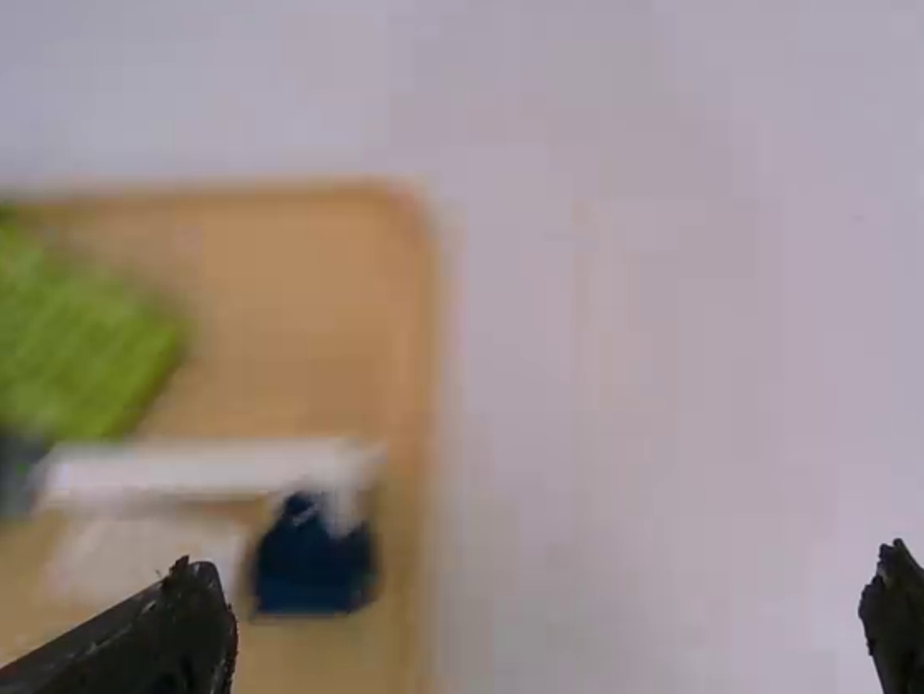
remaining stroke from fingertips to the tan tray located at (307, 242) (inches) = 7.6
